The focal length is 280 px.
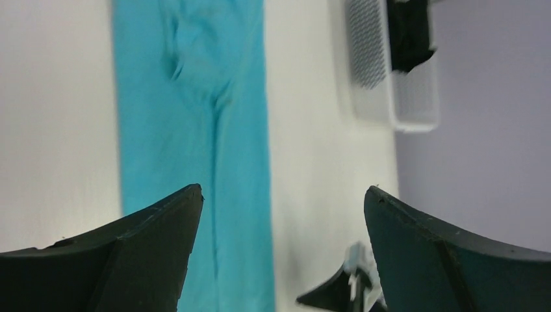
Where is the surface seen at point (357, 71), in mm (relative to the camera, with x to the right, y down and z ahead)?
(171, -187, 618)

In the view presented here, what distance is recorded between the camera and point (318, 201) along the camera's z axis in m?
0.543

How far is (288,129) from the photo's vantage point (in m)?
0.499

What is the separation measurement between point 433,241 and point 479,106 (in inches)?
29.10

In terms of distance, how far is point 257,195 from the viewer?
440mm

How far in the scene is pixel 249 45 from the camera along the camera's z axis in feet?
1.451

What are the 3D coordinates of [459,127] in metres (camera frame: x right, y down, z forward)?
(0.448, -0.071, 0.698)

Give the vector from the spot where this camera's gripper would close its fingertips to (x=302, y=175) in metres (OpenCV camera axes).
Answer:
(0.041, 0.017, 0.367)

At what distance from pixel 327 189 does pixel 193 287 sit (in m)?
0.307

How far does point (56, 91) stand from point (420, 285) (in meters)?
0.352

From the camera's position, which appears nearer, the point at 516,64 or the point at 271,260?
the point at 271,260

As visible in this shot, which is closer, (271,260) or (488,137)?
(271,260)

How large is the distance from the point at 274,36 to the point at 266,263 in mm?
382

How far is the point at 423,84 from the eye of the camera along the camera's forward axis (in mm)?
724

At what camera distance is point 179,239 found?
119 mm

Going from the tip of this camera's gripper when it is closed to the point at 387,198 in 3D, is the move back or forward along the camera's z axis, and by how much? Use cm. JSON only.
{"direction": "back", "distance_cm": 3.1}

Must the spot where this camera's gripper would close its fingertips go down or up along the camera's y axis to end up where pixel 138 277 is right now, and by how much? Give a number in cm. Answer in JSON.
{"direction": "down", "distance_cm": 1.8}

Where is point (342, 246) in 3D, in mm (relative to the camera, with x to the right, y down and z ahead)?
(130, 190, 588)

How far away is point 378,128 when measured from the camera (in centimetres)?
70.9

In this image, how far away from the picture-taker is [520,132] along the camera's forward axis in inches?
24.06

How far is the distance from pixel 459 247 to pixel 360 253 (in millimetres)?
309

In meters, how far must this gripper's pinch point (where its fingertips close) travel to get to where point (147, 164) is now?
0.242

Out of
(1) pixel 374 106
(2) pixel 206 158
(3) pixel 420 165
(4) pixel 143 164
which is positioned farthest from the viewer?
(3) pixel 420 165

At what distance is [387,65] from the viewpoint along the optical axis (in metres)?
0.540

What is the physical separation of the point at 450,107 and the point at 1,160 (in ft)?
2.731

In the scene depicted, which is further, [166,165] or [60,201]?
[166,165]

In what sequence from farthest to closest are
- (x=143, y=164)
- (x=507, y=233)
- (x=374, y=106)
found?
(x=507, y=233) > (x=374, y=106) > (x=143, y=164)
